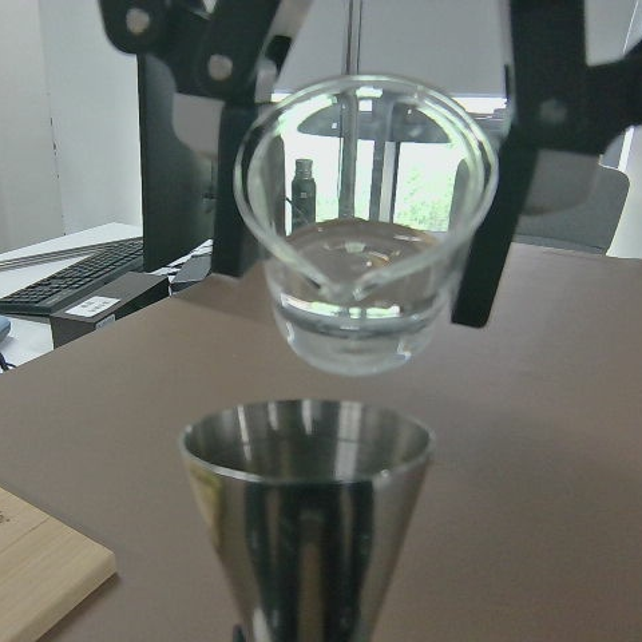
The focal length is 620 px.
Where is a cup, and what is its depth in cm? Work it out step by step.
Pixel: (397, 166)
Edge pixels: (296, 351), (404, 79)
Apparent span = √((404 − 296)² + (351 − 79)²) = 293 px
Real span ≈ 6.0 cm
Depth = focal length × real span / apparent span = 620 × 6.0 / 293 = 12.7 cm
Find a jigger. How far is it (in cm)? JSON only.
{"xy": [305, 484], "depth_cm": 14.0}
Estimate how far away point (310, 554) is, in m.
0.14
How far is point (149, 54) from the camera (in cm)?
13.1
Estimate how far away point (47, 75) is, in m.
2.12
